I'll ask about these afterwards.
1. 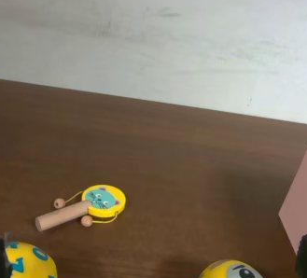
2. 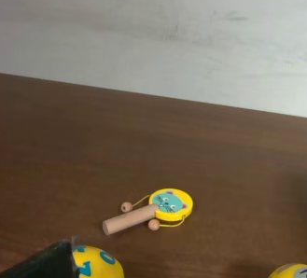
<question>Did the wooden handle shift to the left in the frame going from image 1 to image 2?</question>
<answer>no</answer>
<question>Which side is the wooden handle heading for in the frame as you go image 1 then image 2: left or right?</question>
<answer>right</answer>
